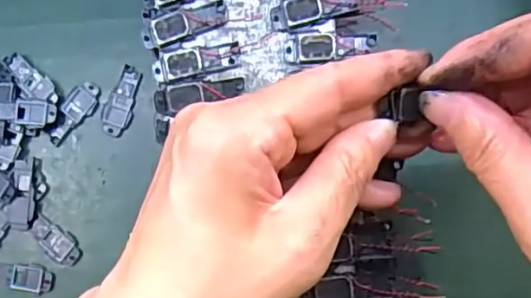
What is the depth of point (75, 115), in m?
0.331
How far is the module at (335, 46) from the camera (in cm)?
26.1
